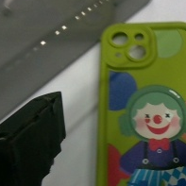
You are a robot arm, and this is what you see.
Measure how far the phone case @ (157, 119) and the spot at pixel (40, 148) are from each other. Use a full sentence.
The direct distance between the phone case @ (157, 119) and the spot at pixel (40, 148) works out to 77 millimeters.
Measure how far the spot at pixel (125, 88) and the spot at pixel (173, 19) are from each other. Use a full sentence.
The direct distance between the spot at pixel (125, 88) and the spot at pixel (173, 19) works out to 82 millimeters.
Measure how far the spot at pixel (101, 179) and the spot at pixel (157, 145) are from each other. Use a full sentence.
The direct distance between the spot at pixel (101, 179) and the spot at pixel (157, 145) works out to 38 millimeters.
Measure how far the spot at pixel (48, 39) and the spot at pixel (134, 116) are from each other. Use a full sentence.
The direct distance between the spot at pixel (48, 39) and the spot at pixel (134, 116) works out to 100 millimeters.
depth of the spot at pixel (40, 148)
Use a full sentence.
Measured from the camera, the spot at pixel (40, 148) is 76 millimeters away.
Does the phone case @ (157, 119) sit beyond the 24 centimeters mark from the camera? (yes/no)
No
